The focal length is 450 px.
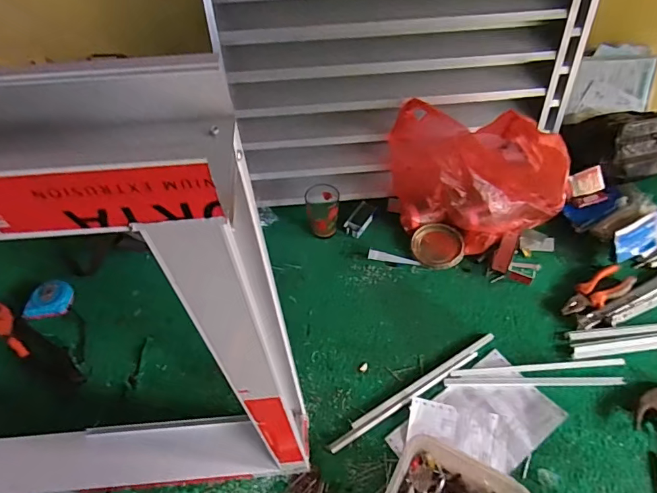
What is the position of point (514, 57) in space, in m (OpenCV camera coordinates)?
(0.330, -0.336, 0.800)

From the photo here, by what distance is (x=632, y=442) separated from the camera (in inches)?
25.32

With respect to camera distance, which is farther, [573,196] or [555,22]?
[573,196]

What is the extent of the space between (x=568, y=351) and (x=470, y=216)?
28.2 centimetres

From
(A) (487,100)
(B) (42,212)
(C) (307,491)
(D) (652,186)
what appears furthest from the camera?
(D) (652,186)

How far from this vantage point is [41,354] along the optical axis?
743 mm

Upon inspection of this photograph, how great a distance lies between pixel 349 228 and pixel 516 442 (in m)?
0.463

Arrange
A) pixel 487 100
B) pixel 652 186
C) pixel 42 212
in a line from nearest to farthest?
1. pixel 42 212
2. pixel 487 100
3. pixel 652 186

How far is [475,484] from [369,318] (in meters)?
0.295

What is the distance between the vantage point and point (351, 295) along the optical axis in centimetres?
81.3

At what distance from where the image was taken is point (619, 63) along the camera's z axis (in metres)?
0.982

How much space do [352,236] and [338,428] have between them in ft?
1.202

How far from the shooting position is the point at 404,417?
0.670 m

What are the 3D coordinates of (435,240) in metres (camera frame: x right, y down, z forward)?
(0.206, -0.012, 0.867)

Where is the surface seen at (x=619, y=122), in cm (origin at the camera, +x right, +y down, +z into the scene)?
(57.9, -24.7, 89.5)

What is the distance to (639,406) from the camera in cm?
65.5

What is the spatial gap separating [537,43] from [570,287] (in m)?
0.427

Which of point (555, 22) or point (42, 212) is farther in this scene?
point (555, 22)

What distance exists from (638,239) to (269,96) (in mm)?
722

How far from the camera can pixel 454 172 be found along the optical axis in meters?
0.791

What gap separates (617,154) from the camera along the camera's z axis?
35.16 inches

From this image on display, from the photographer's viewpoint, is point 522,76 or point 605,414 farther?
point 522,76

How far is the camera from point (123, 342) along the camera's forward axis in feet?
2.482
